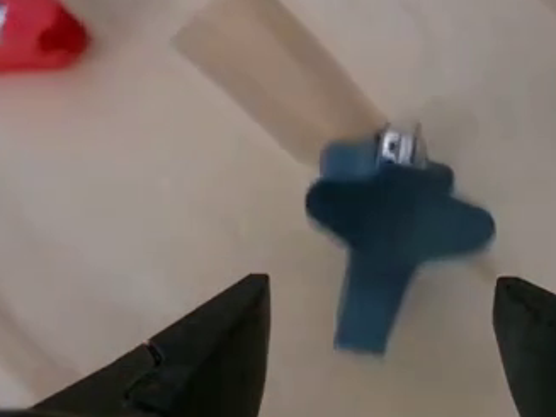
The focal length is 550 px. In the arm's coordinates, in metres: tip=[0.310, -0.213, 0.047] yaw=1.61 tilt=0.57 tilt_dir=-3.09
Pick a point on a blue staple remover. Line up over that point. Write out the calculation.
Blue staple remover: pixel (388, 237)
Spot straight below the gripper: (381, 315)
Gap right in the picture ≈ 0.001 m
Gap up in the picture ≈ 0.016 m
Picture right, in the arm's axes = (cos(yaw), sin(yaw)) = (cos(1.61), sin(1.61)) = (-0.039, 0.999)
Picture up, in the arm's axes = (-sin(yaw), cos(yaw)) = (-0.999, -0.039)
Move = gap right × picture right + gap up × picture up = 0.001 × (-0.039, 0.999) + 0.016 × (-0.999, -0.039) = (-0.016, 0.000) m
New position = tip + move = (0.310, -0.213) + (-0.016, 0.000) = (0.294, -0.213) m
Distance to move = √((-0.016)² + 0.000²) = 0.016 m
Lined up before moving (within 0.02 m)? 0.016 < 0.02, so yes
